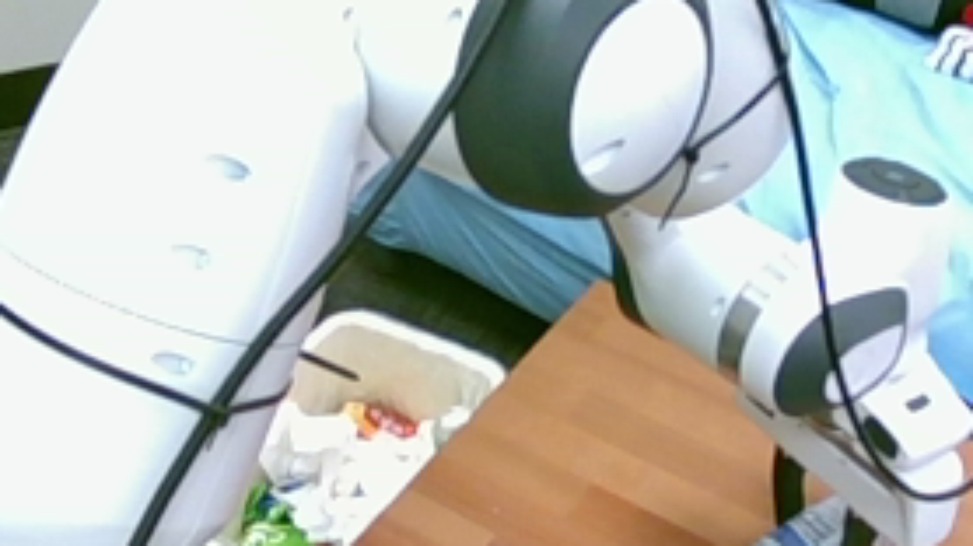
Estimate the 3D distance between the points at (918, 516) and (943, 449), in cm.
4.8
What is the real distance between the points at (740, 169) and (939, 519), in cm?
39.4
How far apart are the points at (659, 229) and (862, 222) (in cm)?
12.2
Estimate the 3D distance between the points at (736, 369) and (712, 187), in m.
0.222
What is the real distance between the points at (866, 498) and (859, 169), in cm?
24.3
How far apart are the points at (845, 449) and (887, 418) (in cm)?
7.4
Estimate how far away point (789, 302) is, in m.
0.820
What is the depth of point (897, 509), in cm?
94.7
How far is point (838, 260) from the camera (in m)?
0.830
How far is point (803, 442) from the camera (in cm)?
101.7
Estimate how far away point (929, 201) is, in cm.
84.5
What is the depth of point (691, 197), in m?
0.656
